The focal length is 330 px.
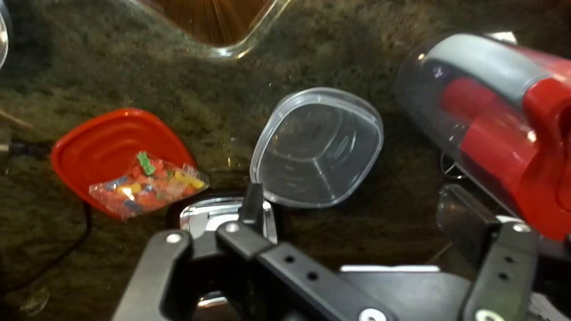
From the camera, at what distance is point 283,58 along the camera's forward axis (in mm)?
418

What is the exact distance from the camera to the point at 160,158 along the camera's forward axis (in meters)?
0.442

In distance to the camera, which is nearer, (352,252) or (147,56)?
(147,56)

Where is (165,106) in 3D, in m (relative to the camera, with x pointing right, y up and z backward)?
(-0.156, 0.071, -0.417)

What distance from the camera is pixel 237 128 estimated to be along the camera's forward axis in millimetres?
457

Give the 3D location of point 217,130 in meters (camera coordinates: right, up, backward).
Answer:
(-0.098, 0.043, -0.452)

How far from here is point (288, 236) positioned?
61.0 centimetres

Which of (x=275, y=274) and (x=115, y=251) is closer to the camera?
(x=275, y=274)

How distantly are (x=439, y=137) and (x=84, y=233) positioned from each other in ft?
1.707

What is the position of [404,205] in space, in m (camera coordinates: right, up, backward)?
(0.226, -0.085, -0.636)

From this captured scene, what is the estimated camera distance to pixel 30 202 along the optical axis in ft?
1.479

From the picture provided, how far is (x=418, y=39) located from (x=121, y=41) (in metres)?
0.376

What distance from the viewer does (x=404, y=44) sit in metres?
0.448

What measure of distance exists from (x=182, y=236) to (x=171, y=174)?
355mm

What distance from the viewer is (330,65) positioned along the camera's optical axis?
1.438 feet

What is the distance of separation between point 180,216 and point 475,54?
393 millimetres

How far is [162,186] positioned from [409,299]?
0.411 metres

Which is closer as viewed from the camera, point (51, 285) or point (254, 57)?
point (254, 57)

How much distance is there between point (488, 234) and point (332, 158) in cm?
37.3

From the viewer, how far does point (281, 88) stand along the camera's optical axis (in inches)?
17.29

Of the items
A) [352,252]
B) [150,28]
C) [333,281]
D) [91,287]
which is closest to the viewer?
[333,281]

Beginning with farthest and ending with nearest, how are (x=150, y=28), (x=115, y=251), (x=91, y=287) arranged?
(x=91, y=287) → (x=115, y=251) → (x=150, y=28)

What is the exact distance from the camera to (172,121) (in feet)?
1.410
